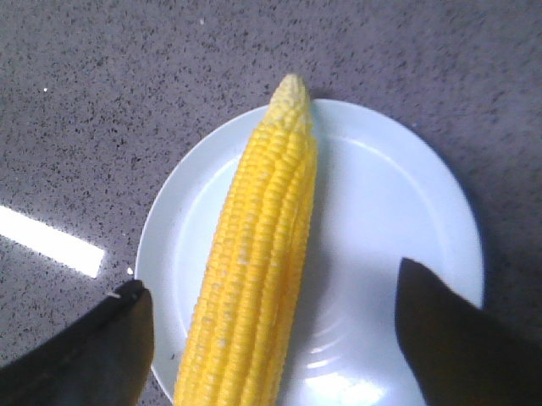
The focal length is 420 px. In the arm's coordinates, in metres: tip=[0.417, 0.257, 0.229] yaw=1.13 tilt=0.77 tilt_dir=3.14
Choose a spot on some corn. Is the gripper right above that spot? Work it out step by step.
Corn: pixel (234, 355)
Spot straight below the gripper: (360, 317)
Offset right in the image ≈ -0.046 m
Offset up in the image ≈ -0.015 m
Image right, in the arm's axes = (cos(yaw), sin(yaw)) = (cos(1.13), sin(1.13)) = (0.427, 0.904)
Image up, in the arm's axes = (-sin(yaw), cos(yaw)) = (-0.904, 0.427)
Move = offset right × image right + offset up × image up = -0.046 × (0.427, 0.904) + (-0.015) × (-0.904, 0.427) = (-0.006, -0.048) m
Target = tip + move = (0.417, 0.257) + (-0.006, -0.048) = (0.411, 0.209) m
Length of the move = √((-0.006)² + (-0.048)²) = 0.048 m
Lined up (within 0.02 m)? 0.048 ≥ 0.02, so no
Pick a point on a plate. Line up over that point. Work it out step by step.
Plate: pixel (390, 203)
Spot straight below the gripper: (360, 317)
Offset right in the image ≈ 0.021 m
Offset up in the image ≈ 0.055 m
Image right, in the arm's axes = (cos(yaw), sin(yaw)) = (cos(1.13), sin(1.13)) = (0.427, 0.904)
Image up, in the arm's axes = (-sin(yaw), cos(yaw)) = (-0.904, 0.427)
Move = offset right × image right + offset up × image up = 0.021 × (0.427, 0.904) + 0.055 × (-0.904, 0.427) = (-0.041, 0.042) m
Target = tip + move = (0.417, 0.257) + (-0.041, 0.042) = (0.376, 0.299) m
Length of the move = √((-0.041)² + 0.042²) = 0.059 m
Lined up before moving (within 0.02 m)? 0.059 ≥ 0.02, so no
